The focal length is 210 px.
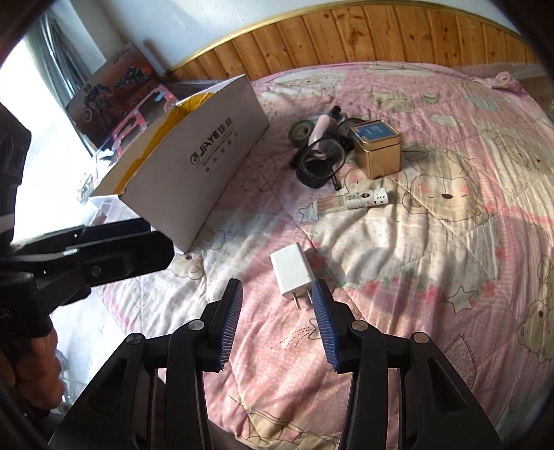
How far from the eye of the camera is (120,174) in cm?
34.6

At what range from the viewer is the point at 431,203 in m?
0.180

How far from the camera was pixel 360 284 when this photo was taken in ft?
0.551

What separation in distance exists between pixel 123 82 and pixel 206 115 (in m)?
0.854

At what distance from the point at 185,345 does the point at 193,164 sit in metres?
0.246

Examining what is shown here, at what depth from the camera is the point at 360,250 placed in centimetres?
18.6

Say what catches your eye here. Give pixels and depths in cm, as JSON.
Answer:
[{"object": "white square wall charger", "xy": [292, 275], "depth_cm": 17.9}, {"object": "colourful toy cartons", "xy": [118, 87], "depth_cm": 60.9}]

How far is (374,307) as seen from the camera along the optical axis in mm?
151

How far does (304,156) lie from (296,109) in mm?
210

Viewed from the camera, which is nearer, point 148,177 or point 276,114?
point 148,177

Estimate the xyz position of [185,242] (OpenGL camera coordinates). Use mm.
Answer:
(-118, -17, -268)

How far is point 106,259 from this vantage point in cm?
6.7

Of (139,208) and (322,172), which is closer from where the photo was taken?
(139,208)

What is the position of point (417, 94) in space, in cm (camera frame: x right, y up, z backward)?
(29.8, 28.1, -30.3)

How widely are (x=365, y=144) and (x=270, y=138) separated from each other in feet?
0.690

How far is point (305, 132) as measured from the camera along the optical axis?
319 mm

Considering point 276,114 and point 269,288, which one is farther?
point 276,114

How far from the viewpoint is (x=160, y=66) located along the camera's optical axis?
690mm
